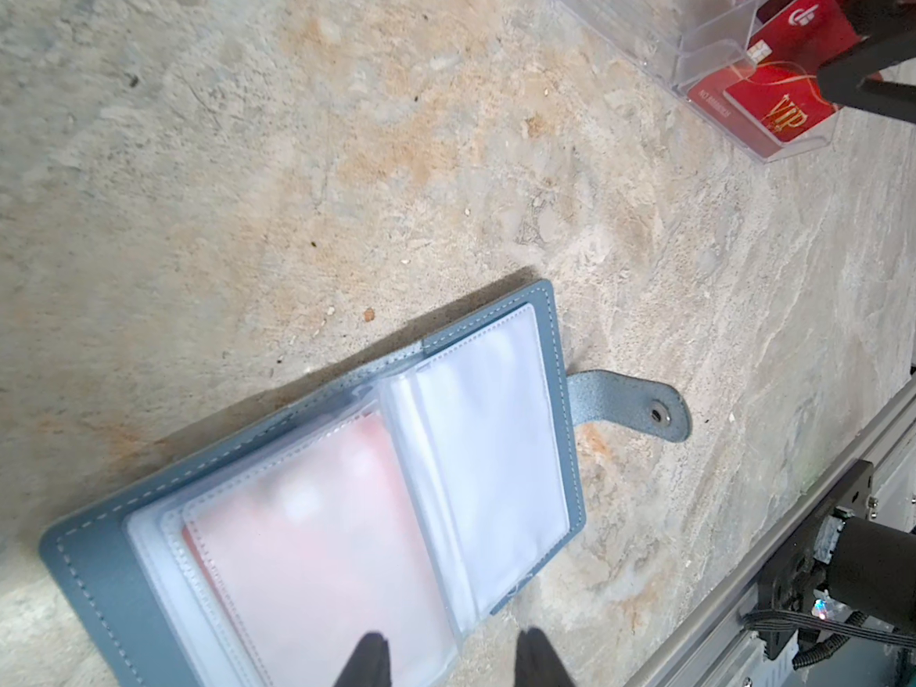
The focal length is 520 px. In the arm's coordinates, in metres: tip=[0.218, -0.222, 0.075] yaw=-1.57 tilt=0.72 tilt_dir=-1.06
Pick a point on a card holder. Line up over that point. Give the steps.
Card holder: at (386, 508)
Where the gripper would land: (315, 541)
Gap right in the image ≈ 0.020 m
Gap up in the image ≈ 0.004 m
Image right, in the arm's axes = (cos(yaw), sin(yaw)) = (cos(-1.57), sin(-1.57)) = (0.001, -1.000)
Image up, in the arm's axes = (-sin(yaw), cos(yaw)) = (1.000, 0.001)
Move = gap right × image right + gap up × image up = 0.020 × (0.001, -1.000) + 0.004 × (1.000, 0.001) = (0.004, -0.020) m
Goal = tip + move = (0.218, -0.222) + (0.004, -0.020) = (0.222, -0.242) m
Length of the move = √(0.004² + (-0.020)²) = 0.02040 m
Lined up already (within 0.02 m)? 0.02040 ≥ 0.02, so no
